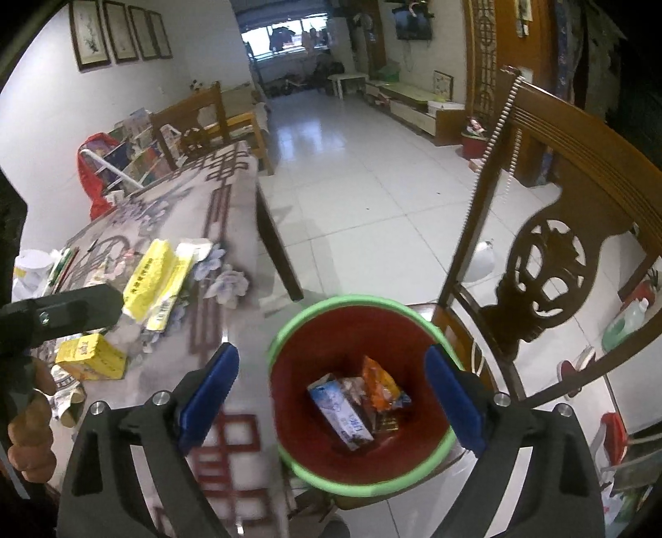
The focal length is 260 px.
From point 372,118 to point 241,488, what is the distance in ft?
10.89

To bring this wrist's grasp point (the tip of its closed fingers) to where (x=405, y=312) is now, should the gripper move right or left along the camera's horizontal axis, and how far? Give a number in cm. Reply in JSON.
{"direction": "right", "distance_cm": 9.4}

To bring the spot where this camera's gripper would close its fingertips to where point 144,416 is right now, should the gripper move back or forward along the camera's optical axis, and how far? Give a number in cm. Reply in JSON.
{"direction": "back", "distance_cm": 7.6}

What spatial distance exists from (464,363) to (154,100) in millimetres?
2711

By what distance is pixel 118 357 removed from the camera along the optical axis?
0.744 feet

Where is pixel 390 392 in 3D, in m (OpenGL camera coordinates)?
(0.102, -0.194, -0.399)

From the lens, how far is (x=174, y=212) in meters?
0.44

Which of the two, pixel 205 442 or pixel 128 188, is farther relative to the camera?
pixel 128 188

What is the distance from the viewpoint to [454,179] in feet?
5.29

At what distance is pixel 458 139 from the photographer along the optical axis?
6.327 ft

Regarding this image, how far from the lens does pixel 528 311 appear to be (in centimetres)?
33.1

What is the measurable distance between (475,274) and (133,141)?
176.6 cm

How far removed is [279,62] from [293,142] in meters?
2.96

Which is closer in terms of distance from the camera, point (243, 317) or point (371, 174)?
point (243, 317)

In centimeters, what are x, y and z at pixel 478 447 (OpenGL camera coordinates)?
(4.5, -5.1, -5.5)

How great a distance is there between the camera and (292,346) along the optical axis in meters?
0.32

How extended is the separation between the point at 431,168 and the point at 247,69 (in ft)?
9.44

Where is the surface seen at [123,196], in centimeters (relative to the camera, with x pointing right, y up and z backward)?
(-102.7, 40.6, -89.6)

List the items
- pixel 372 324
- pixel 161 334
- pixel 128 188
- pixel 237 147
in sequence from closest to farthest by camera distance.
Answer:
1. pixel 161 334
2. pixel 372 324
3. pixel 237 147
4. pixel 128 188

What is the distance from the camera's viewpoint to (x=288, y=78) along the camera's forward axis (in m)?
3.79

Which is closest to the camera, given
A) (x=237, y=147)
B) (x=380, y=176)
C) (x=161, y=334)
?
(x=161, y=334)

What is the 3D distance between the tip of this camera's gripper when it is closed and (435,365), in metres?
0.05

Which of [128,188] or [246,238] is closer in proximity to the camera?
[246,238]

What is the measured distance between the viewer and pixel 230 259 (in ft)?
1.04

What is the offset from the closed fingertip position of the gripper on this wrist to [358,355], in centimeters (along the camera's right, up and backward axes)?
(4.5, -9.4, -29.1)

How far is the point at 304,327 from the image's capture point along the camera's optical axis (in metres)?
0.32

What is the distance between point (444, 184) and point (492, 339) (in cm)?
146.8
